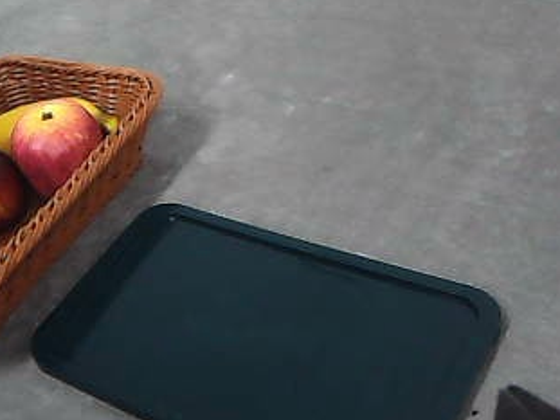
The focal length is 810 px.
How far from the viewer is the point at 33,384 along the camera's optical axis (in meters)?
0.503

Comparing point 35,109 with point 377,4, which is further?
point 377,4

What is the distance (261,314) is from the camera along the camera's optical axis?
51.7 cm

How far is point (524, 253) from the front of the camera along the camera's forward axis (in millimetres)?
532

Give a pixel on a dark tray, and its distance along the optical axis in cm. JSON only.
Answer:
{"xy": [272, 357], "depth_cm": 49.0}

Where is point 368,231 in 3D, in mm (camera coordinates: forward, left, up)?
(565, -60, -15)

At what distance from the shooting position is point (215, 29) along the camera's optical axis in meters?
0.800

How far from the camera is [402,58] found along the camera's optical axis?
714mm

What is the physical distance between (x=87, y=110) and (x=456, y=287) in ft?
0.964

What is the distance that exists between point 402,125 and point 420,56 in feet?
0.316

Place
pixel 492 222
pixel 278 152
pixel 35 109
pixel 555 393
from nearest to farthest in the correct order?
1. pixel 555 393
2. pixel 492 222
3. pixel 35 109
4. pixel 278 152

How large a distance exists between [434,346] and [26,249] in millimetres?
261

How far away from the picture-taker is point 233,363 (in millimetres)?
492

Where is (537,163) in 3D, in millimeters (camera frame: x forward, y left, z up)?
(592, -179, 33)

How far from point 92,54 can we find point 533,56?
1.338 feet

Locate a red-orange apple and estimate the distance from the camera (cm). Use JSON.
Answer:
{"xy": [56, 143], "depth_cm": 57.7}

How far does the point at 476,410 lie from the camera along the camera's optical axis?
0.454 meters

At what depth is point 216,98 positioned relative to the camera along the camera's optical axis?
71.0 centimetres

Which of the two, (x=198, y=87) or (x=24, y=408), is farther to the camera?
(x=198, y=87)
